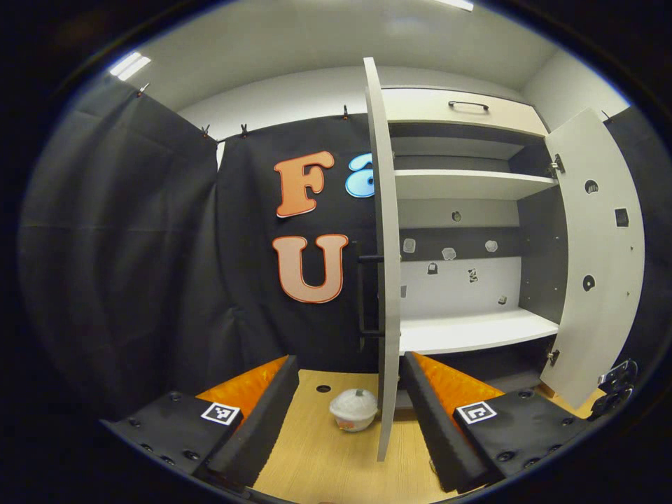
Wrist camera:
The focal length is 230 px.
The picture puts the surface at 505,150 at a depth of 490 millimetres.
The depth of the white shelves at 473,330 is 440 millimetres.
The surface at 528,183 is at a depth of 371 millimetres.
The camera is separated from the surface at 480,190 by 495 millimetres.
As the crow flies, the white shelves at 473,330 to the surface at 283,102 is 1468 millimetres.
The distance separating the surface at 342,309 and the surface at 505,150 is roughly 865 millimetres.
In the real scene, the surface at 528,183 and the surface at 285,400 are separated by 639 millimetres, point to point.
